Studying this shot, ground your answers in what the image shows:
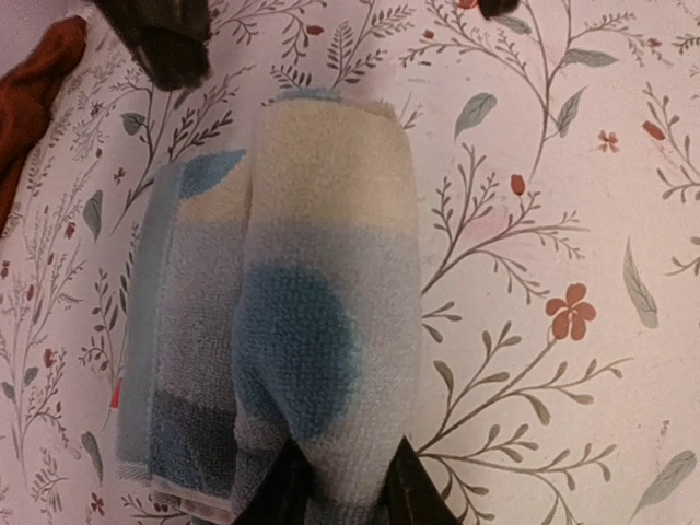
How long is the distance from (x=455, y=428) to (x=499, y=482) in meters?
0.024

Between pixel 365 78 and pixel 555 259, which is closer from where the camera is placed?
pixel 555 259

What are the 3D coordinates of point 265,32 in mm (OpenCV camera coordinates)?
(-46, -127, 181)

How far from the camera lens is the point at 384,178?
0.087m

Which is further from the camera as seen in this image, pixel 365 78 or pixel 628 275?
pixel 365 78

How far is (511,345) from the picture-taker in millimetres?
108

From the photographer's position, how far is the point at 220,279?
0.116m

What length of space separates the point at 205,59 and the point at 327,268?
2.13 inches

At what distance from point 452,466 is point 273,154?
0.105 metres

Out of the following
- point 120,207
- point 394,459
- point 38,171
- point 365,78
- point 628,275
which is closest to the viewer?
point 394,459

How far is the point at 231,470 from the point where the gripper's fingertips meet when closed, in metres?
0.041

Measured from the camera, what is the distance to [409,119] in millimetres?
140

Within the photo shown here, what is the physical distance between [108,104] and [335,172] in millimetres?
225

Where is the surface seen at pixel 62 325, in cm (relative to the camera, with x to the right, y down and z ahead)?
(-15.9, 3.8, 16.5)

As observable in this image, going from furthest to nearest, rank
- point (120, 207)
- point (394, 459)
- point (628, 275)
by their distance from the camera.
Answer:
point (120, 207) > point (628, 275) > point (394, 459)

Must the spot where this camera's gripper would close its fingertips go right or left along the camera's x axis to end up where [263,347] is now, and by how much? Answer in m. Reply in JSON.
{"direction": "left", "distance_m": 0.019}

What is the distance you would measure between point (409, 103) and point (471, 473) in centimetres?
13.8

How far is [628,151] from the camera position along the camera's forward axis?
11.2 cm

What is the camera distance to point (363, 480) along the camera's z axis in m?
0.073

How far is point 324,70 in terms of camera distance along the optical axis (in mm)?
160

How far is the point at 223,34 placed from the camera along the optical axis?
7.58 inches

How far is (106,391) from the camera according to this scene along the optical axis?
0.475 feet

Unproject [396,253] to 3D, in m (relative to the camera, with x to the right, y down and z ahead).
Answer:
(0.011, -0.001, 0.084)

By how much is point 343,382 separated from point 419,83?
0.409 feet

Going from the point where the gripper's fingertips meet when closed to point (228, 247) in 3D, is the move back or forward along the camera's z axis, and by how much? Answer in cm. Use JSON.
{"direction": "forward", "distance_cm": 2.5}

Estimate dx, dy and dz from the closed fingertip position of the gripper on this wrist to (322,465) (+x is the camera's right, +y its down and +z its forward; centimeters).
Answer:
(-0.6, -0.7, -2.1)

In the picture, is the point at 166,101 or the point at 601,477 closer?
the point at 601,477
